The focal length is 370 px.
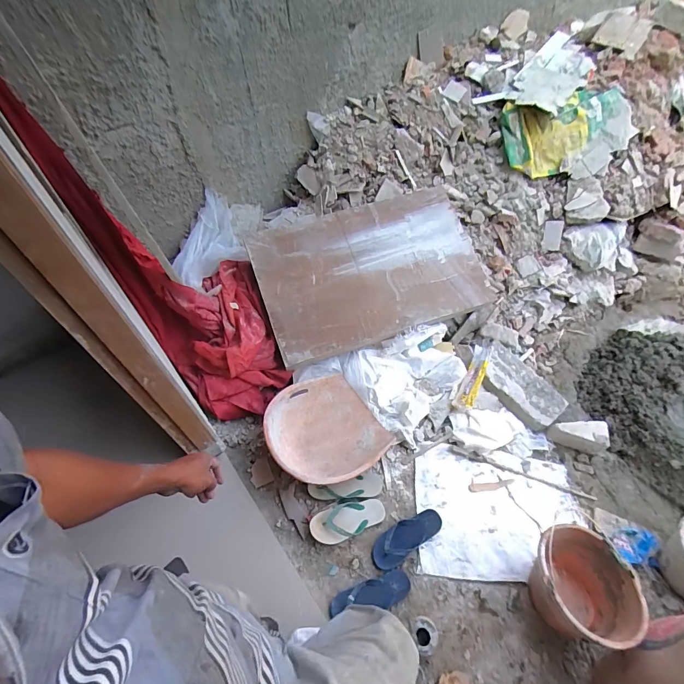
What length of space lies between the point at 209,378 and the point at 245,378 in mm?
136

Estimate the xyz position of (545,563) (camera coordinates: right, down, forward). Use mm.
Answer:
(562, 612, 1030)

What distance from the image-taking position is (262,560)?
1.23 metres

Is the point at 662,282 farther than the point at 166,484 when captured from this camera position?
Yes

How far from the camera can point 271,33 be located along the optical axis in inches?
53.68

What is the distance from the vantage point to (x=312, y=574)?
1194 millimetres

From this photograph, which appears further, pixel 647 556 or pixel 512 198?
pixel 512 198

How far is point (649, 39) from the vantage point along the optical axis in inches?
66.78

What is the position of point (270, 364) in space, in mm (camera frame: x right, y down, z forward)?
(-287, 91, 1489)

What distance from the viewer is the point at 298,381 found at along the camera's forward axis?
1488 millimetres

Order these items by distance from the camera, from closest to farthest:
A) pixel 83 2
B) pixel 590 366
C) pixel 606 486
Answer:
pixel 83 2
pixel 606 486
pixel 590 366

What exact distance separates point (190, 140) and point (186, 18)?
1.252 ft

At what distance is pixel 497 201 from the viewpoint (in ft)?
5.87

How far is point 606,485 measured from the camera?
1379 millimetres

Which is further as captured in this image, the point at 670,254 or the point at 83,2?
the point at 670,254

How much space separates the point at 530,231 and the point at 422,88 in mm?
860

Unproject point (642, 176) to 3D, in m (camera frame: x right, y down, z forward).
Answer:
(1.387, -0.764, 1.722)

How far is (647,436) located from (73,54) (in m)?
2.37

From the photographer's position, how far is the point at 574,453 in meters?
1.44

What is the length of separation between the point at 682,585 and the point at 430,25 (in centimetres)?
264.3

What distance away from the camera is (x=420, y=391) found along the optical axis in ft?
5.17

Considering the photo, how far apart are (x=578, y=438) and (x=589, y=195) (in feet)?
3.64

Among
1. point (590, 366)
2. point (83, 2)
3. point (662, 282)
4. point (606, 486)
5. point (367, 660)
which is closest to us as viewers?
point (367, 660)
